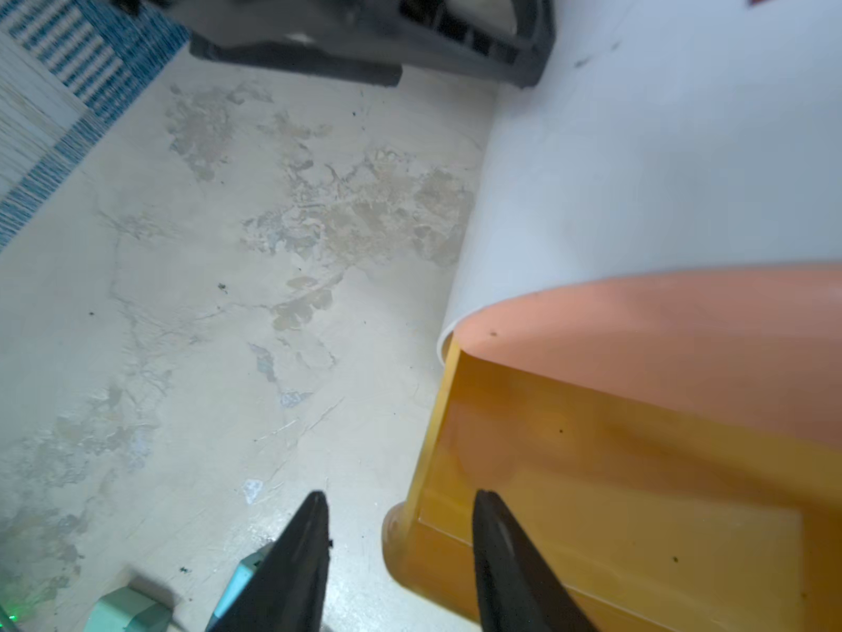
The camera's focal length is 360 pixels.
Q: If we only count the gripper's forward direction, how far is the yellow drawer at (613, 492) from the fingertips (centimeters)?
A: 5.1 cm
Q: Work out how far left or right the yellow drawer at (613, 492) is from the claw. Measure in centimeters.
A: right by 9.7 cm
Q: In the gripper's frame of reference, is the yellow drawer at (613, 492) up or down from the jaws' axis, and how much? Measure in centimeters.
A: down by 5.5 cm
